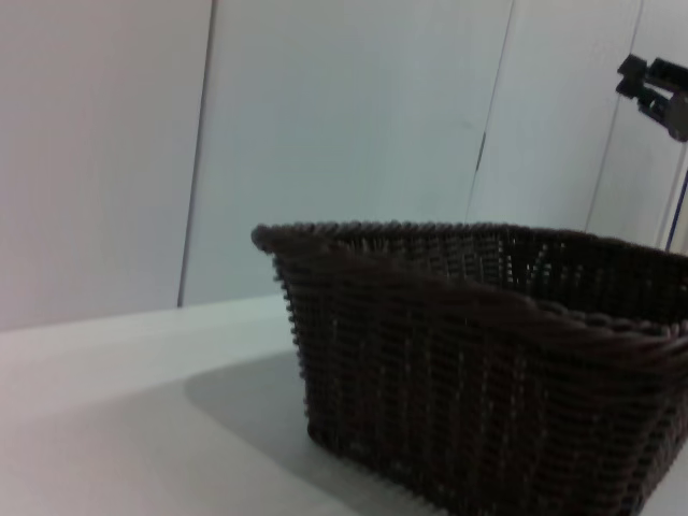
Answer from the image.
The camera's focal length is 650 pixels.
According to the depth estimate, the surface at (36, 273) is 46.0 cm from the camera.
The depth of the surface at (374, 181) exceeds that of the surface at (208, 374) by 21.9 cm.
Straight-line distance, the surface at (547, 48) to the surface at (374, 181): 29.9 cm.
